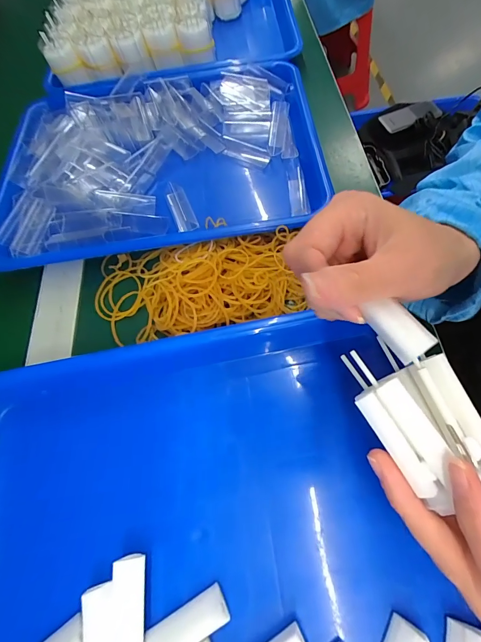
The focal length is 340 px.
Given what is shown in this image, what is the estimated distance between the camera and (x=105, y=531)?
9.34 inches

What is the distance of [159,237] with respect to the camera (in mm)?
296

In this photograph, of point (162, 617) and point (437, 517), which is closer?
point (437, 517)

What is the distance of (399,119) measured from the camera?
0.629m

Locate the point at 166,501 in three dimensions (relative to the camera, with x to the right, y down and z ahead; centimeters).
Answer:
(-4.7, 11.5, 23.9)

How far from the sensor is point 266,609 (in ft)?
0.692

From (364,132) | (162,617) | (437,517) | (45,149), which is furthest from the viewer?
(364,132)

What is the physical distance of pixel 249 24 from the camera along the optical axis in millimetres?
450

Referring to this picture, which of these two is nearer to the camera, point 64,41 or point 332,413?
point 332,413

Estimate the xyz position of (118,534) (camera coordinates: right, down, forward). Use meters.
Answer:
(-0.076, 0.132, 0.235)

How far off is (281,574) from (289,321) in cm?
15.3

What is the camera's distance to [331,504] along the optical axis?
0.738 feet

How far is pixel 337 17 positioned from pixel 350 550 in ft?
4.653

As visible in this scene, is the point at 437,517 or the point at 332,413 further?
the point at 332,413

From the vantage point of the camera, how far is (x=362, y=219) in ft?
0.504

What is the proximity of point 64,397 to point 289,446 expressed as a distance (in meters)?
0.165

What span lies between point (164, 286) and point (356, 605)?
9.58 inches

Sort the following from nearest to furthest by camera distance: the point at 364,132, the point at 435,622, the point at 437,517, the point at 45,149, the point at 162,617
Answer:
the point at 437,517 < the point at 435,622 < the point at 162,617 < the point at 45,149 < the point at 364,132

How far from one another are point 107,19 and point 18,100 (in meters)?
0.852

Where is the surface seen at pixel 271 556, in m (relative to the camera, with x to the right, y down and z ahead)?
(0.020, 0.140, 0.219)

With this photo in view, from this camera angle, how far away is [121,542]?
9.16 inches

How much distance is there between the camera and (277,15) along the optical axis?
48.5 cm
